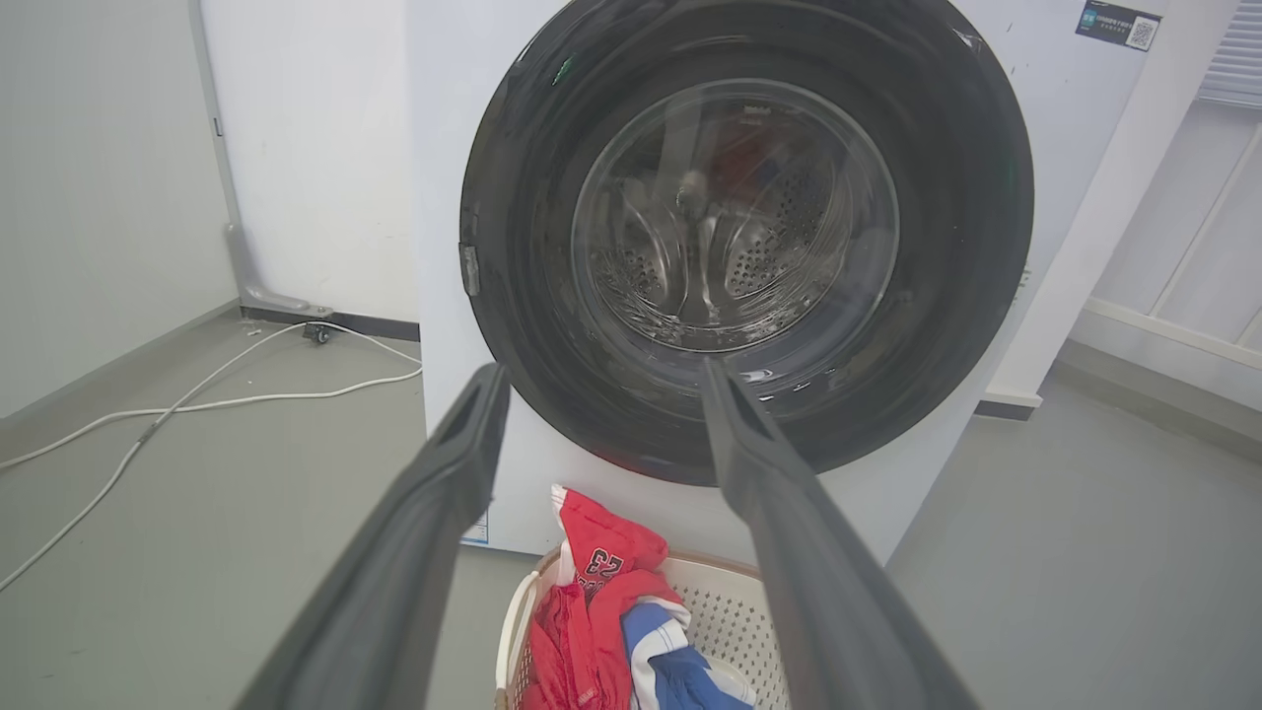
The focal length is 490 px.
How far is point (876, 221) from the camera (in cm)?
44.3
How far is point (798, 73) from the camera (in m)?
0.374
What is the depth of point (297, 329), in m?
1.182
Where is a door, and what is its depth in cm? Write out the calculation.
Pixel: (532, 198)
Edge pixels: (459, 243), (1028, 243)
Apparent size = 1028 - 459 = 569 px
Real size ≈ 48.6 cm
Distance from the camera = focal length · real size / apparent size = 490 · 48.6 / 569 = 41.9 cm
